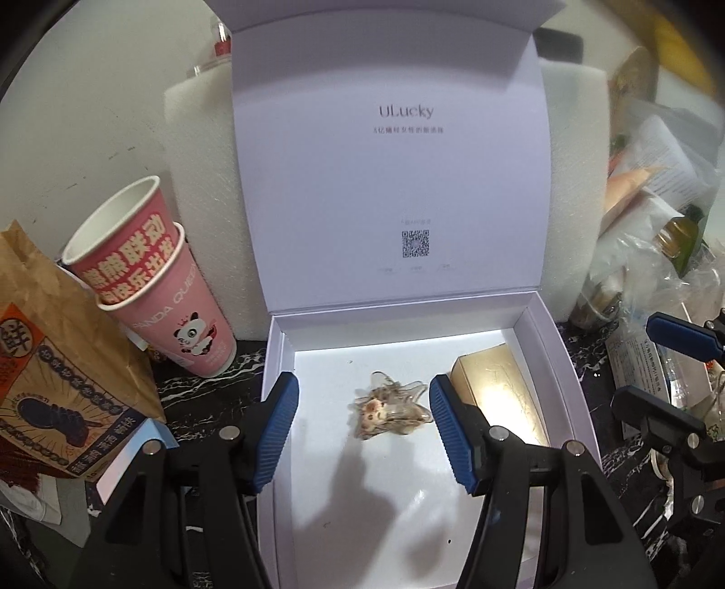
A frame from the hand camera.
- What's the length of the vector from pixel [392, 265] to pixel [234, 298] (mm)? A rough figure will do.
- About 136 mm.
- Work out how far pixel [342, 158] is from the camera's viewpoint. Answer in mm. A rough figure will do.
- About 156 mm.
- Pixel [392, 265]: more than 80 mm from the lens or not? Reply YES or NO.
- YES.
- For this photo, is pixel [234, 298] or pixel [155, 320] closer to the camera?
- Pixel [155, 320].
